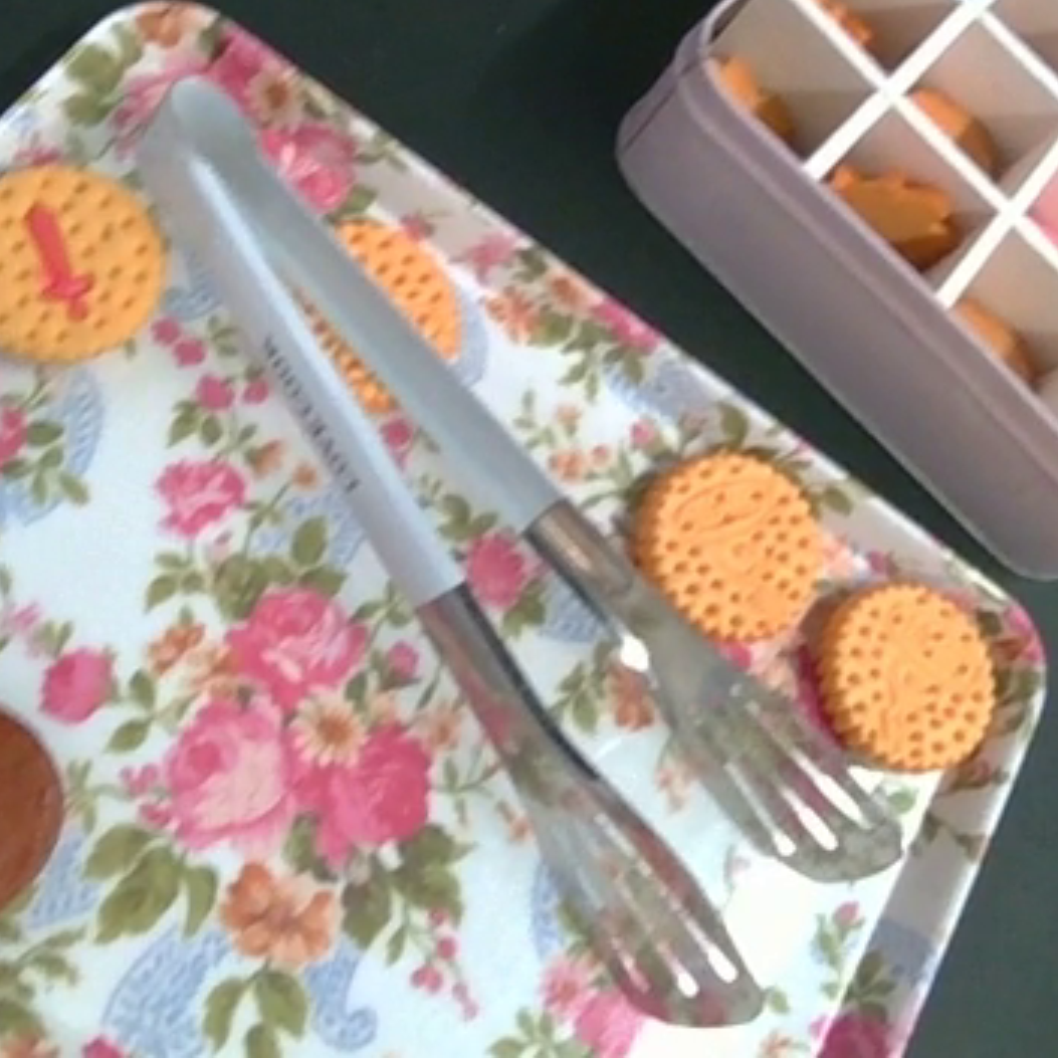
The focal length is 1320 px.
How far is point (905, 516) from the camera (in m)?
0.34
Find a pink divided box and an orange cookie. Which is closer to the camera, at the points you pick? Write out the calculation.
Pink divided box: pixel (1029, 16), depth: about 39.3 cm
Orange cookie: pixel (52, 242), depth: about 30.0 cm
Compare the depths: 30.0 < 39.3
Closer to the camera: orange cookie
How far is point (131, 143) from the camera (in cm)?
32.9
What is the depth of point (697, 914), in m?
0.30
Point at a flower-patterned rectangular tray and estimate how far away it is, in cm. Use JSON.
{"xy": [79, 532], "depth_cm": 29.5}
